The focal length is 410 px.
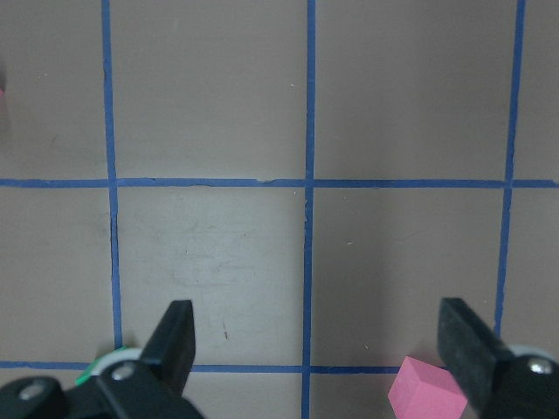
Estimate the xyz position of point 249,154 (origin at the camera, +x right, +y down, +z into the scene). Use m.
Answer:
(-0.044, -0.065, 0.488)

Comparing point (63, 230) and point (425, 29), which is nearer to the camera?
point (425, 29)

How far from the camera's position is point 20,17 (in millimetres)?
471

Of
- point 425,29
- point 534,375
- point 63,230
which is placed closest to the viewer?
point 534,375

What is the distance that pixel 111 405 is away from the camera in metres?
0.088

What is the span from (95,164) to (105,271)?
13.1 centimetres

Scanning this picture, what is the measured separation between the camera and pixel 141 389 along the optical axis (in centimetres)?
9.2

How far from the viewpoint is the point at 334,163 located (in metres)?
0.488

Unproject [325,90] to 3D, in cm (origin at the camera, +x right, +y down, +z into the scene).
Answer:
(4.5, -13.8, 47.8)

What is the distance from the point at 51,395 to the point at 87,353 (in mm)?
493

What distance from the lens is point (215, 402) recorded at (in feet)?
1.723

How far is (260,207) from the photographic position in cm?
49.5

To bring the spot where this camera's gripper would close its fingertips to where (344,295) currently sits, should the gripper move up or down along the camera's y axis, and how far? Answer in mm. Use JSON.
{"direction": "down", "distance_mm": 70}

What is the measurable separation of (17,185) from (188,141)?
0.215 meters

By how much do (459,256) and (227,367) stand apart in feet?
1.056

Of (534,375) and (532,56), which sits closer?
(534,375)

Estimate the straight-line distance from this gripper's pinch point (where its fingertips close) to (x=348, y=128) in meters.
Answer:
0.355

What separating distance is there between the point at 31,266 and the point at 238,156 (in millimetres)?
294

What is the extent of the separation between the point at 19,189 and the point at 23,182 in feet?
0.035

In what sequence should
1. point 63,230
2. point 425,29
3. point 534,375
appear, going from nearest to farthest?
point 534,375
point 425,29
point 63,230

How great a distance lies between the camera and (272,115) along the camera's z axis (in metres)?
0.482

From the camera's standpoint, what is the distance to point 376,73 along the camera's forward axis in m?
0.476

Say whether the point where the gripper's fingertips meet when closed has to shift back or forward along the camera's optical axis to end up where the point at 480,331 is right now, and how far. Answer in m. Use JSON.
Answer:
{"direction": "back", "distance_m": 0.042}

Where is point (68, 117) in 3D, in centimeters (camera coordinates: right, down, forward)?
(-25.9, -10.8, 48.4)

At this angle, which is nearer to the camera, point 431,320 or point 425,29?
point 425,29

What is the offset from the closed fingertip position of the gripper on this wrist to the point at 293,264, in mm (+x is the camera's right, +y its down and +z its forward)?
(-2, 30, 344)

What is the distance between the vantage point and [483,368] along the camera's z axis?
11.1 cm
